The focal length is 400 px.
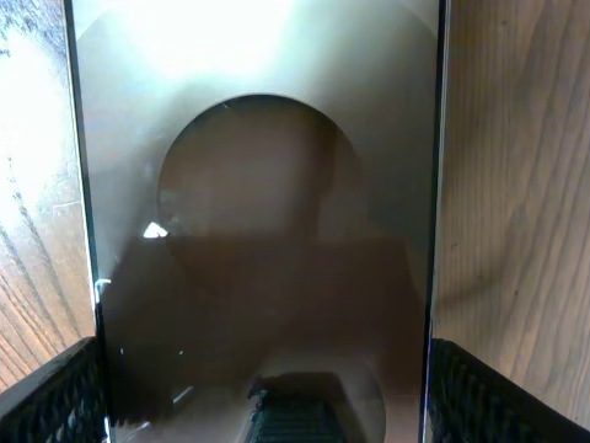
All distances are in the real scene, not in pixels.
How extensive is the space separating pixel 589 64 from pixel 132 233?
9.67 inches

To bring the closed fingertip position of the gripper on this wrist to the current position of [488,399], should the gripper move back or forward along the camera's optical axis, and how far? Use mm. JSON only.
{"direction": "back", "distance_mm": 25}

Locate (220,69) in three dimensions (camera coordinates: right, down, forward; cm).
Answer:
(-1.7, -3.5, 9.1)

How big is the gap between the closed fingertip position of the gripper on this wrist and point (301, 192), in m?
0.041

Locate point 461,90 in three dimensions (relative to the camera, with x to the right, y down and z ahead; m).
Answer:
(0.084, -0.066, 0.206)

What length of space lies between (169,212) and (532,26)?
203mm

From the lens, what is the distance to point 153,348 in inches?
3.68

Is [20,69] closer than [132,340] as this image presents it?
No

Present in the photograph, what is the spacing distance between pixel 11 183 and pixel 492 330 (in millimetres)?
318

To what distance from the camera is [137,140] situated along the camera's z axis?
92 millimetres

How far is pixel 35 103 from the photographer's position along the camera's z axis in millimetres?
162

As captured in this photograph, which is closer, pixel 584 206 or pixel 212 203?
pixel 212 203

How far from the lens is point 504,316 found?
0.297 metres

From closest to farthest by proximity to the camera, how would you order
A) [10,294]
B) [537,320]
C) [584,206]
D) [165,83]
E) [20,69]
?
[165,83] → [20,69] → [10,294] → [584,206] → [537,320]

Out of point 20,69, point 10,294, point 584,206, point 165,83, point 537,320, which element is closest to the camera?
point 165,83

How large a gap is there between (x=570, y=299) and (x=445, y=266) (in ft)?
0.404

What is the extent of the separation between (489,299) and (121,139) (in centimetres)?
27.2

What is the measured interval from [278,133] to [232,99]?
0.52 inches

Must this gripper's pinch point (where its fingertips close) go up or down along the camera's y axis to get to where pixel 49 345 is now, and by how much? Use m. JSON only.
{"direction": "down", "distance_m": 0.036}

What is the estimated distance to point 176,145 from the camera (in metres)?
0.091

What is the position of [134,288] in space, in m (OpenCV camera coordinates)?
(-0.038, 0.016, 0.094)

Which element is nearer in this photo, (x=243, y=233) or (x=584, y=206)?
(x=243, y=233)

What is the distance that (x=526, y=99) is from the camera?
0.217m

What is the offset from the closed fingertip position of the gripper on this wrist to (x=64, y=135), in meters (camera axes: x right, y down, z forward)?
(-0.096, -0.071, 0.075)

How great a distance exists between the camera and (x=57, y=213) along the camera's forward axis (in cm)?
18.5

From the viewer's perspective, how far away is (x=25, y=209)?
18.1 cm

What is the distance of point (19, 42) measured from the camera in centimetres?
15.0
